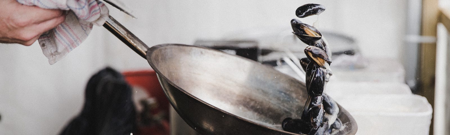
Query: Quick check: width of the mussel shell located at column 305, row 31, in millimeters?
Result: I'd put it at 29 millimeters.
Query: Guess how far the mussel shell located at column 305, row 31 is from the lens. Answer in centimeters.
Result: Looks like 91 centimeters.
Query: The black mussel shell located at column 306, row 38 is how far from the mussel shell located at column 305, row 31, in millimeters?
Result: I get 12 millimeters.
